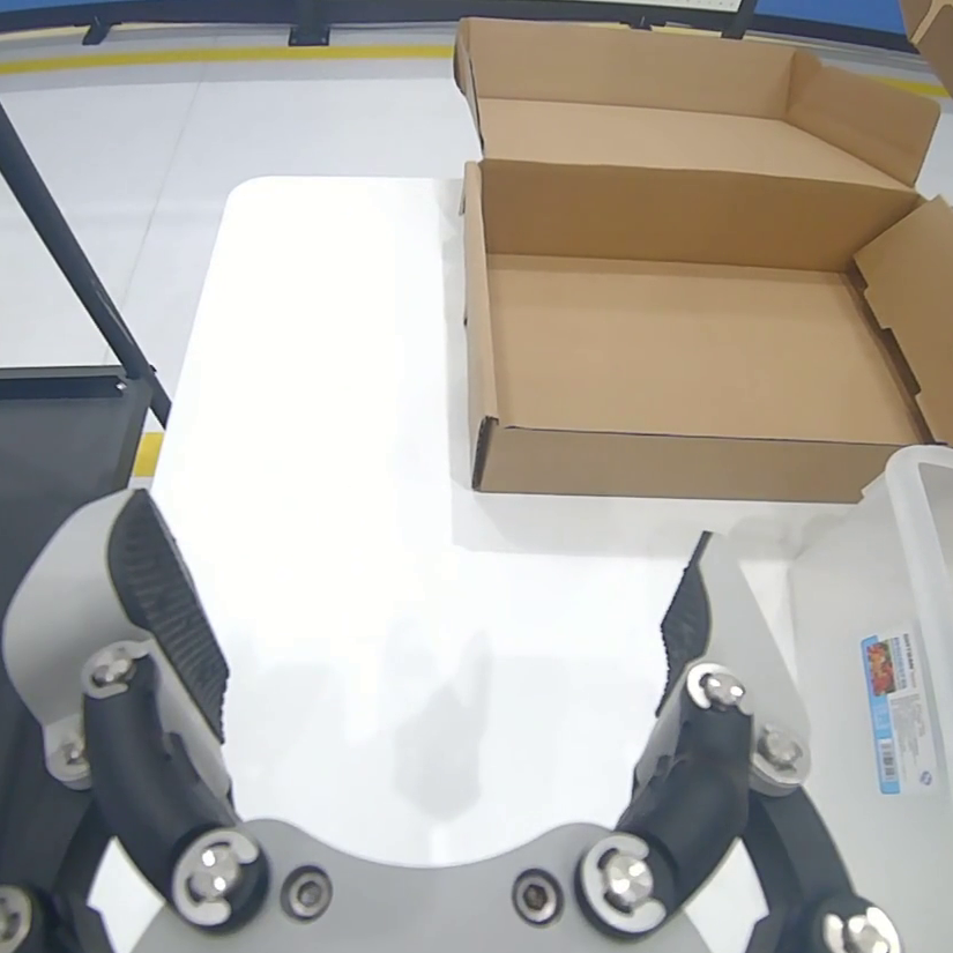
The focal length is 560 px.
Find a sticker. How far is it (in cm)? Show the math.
Pixel: (905, 730)
Opposite edges: (891, 632), (911, 794)
Apparent span = √((911 - 891)² + (794 - 632)²) = 163 px
Physical span ≈ 6.0 cm
Distance from the camera = focal length × physical span / apparent span = 560 × 6.0 / 163 = 20.6 cm
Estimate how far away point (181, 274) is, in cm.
116.4
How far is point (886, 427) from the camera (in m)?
0.34
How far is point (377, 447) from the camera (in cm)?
32.6
